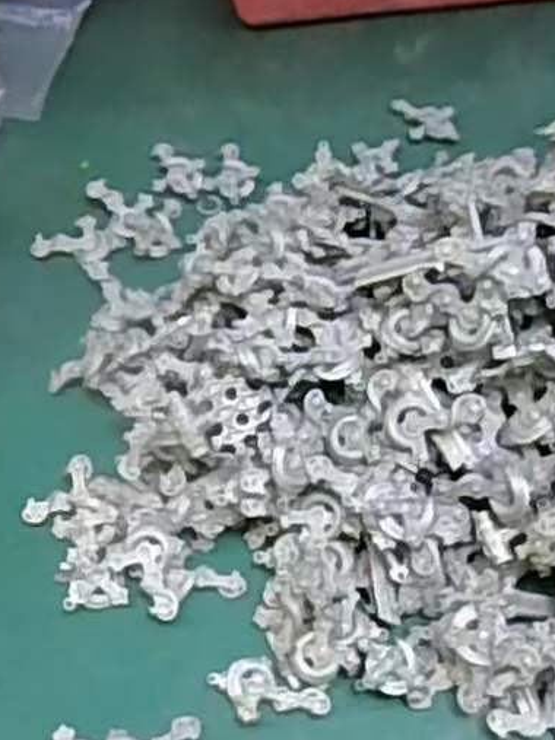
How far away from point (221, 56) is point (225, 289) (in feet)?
0.86

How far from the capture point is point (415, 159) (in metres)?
0.65

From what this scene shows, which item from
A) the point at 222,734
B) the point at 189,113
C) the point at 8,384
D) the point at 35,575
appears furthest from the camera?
the point at 189,113

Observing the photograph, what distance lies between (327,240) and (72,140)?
0.21 metres

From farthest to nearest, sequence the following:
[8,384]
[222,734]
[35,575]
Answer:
1. [8,384]
2. [35,575]
3. [222,734]

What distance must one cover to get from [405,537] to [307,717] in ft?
0.29

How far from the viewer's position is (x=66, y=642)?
17.64 inches

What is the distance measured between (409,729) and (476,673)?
0.04 metres

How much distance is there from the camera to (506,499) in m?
0.43

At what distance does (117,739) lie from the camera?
415 mm

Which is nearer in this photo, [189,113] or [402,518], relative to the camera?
[402,518]

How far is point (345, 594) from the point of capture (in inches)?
17.85

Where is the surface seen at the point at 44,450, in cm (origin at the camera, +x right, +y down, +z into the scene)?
(-11.8, 4.1, 51.7)

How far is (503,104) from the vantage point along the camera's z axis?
691 millimetres

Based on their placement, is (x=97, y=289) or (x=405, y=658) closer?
(x=405, y=658)

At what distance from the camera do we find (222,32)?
0.74m

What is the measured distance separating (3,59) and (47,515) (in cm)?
36.4

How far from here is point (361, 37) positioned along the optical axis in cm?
74.8

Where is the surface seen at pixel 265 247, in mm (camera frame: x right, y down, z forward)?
(-7, -60, 537)

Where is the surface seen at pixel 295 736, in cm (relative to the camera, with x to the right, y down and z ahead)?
(0.8, 15.5, 41.8)

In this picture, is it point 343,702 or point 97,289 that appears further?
point 97,289

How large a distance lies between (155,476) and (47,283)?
0.16 metres

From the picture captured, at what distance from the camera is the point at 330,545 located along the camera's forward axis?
0.46 meters
